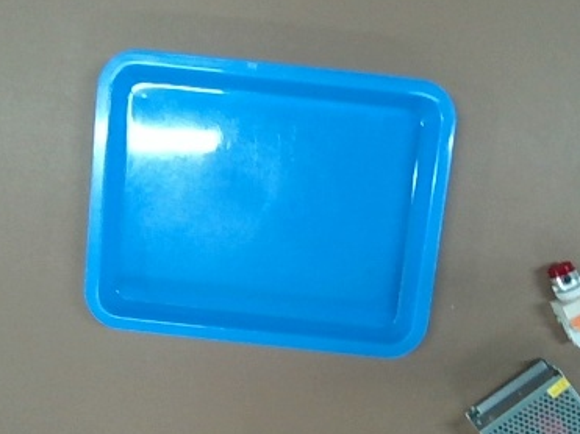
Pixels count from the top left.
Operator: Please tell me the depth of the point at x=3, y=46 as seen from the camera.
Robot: 59.1 cm
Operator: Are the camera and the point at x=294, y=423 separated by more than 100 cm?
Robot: no
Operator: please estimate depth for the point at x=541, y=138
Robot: 60.6 cm
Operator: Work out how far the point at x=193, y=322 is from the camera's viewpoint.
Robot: 59.0 cm
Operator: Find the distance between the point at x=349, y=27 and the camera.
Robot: 59.8 cm
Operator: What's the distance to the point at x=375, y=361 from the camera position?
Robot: 61.3 cm
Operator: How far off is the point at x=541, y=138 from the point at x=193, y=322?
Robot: 38.7 cm
